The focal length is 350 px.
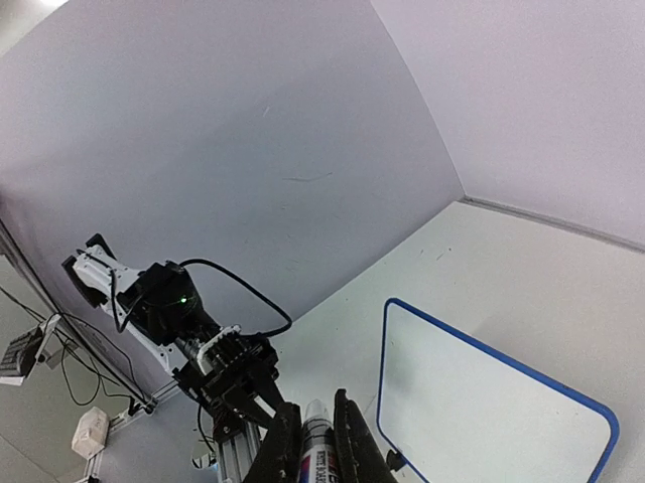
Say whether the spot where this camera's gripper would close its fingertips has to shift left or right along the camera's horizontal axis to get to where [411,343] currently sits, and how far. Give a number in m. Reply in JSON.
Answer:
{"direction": "right", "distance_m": 0.104}

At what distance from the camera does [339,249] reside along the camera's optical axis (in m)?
0.86

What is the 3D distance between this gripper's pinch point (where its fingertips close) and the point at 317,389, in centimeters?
56.4

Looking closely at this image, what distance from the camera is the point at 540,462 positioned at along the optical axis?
0.20 m

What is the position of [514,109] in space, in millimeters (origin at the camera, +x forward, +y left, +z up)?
(566, -387, 259)

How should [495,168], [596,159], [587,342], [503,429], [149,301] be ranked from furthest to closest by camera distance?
[495,168], [596,159], [587,342], [149,301], [503,429]

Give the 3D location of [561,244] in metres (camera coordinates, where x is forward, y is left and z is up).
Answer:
(0.549, -0.470, -0.004)

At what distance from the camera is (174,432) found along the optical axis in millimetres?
682

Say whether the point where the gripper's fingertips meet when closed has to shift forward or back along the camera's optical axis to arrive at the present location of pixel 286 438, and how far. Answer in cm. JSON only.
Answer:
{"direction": "back", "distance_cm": 2.3}

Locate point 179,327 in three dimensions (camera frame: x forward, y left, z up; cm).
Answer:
(35.0, 14.7, -9.3)

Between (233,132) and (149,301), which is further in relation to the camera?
(233,132)

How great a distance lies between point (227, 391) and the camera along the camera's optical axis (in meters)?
0.32

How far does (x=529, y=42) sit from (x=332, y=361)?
68.7 centimetres

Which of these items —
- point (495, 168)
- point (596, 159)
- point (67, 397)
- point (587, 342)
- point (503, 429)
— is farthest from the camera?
point (67, 397)

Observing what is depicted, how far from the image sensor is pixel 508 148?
2.152 feet

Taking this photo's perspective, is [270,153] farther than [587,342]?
Yes

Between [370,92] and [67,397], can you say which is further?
[67,397]

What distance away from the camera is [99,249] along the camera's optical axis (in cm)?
54.2

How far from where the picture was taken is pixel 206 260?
77.1 centimetres

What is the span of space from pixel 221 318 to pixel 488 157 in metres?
0.75

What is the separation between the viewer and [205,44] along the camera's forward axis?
0.65 meters

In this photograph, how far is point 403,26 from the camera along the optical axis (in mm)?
689

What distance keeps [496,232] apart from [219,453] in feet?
2.40

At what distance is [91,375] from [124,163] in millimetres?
575

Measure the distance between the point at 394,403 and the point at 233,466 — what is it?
0.34m

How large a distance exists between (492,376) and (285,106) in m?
0.68

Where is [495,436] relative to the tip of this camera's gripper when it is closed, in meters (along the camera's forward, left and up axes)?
(0.149, -0.155, -0.119)
